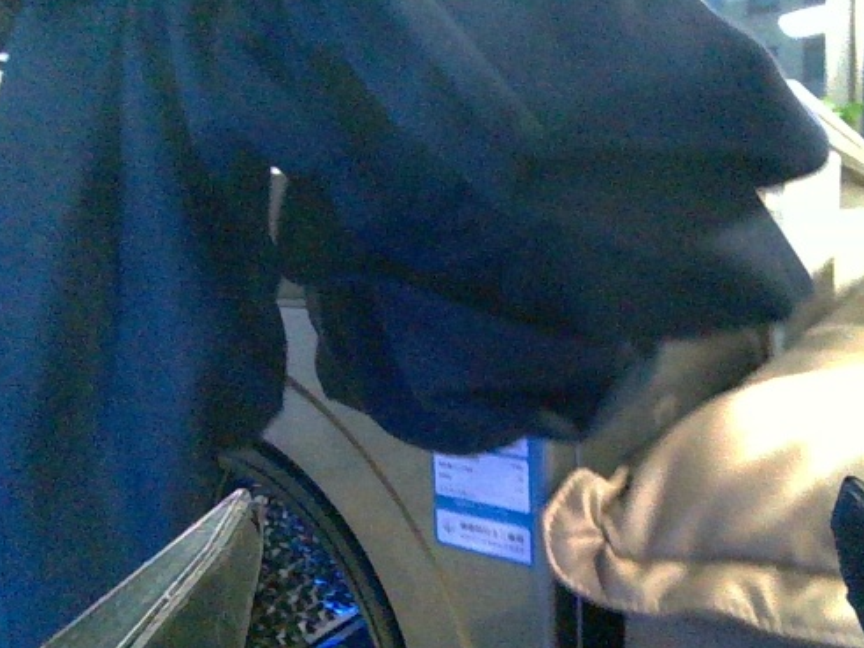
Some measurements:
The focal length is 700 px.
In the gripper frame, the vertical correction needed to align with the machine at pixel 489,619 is 27 centimetres down.
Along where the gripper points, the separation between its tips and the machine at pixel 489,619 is 19 centimetres.
